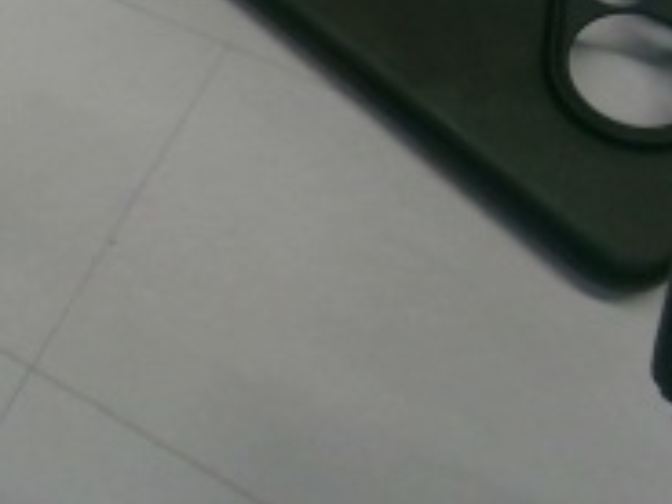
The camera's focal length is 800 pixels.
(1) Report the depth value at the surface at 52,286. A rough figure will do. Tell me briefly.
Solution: Depth: 176 millimeters.
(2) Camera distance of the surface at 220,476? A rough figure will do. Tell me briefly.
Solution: Somewhere near 167 millimeters.
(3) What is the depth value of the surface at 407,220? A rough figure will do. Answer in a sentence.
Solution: That's 186 millimeters.
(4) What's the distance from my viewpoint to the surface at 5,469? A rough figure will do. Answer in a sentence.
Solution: I'd estimate 164 millimeters.
